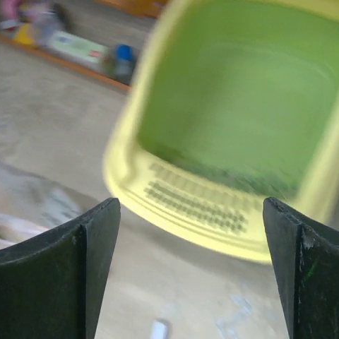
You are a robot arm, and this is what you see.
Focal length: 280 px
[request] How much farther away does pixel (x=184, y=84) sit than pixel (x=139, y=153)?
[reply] 9.9 cm
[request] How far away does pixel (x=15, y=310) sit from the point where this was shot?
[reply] 6.7 cm
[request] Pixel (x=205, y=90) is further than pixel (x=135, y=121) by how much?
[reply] 11.0 cm
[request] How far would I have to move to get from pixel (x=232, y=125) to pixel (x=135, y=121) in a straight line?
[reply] 16.3 cm
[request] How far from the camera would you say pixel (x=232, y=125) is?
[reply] 43.2 cm
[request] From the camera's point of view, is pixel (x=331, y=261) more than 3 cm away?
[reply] Yes
